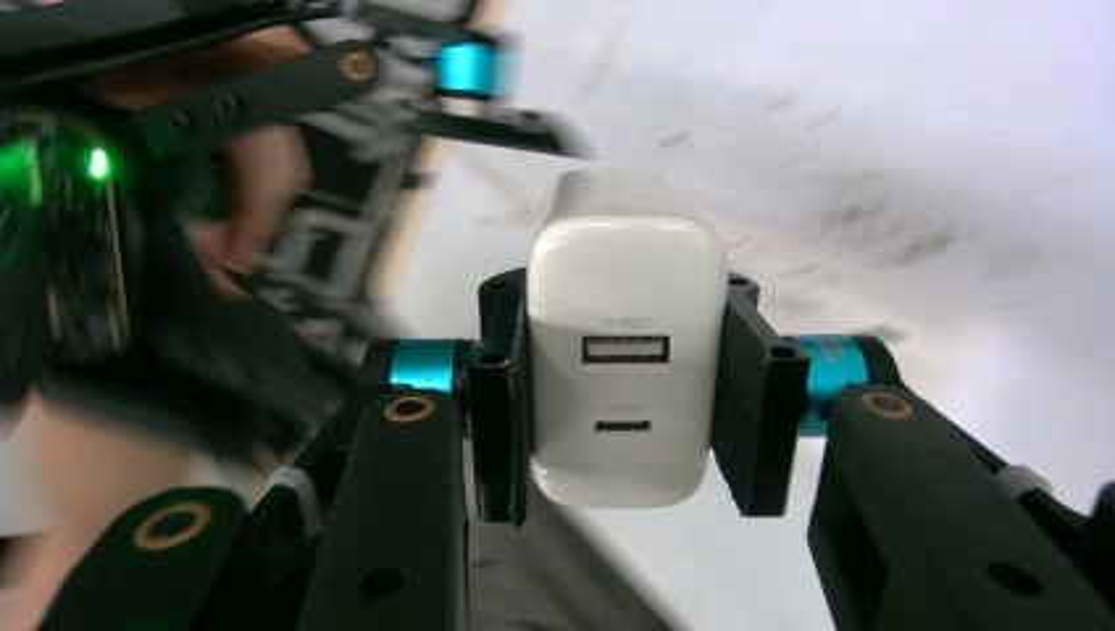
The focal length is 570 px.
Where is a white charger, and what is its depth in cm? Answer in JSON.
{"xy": [629, 261], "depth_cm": 8.9}
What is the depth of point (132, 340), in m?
0.12
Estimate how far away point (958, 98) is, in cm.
27.3
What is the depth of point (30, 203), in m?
0.10
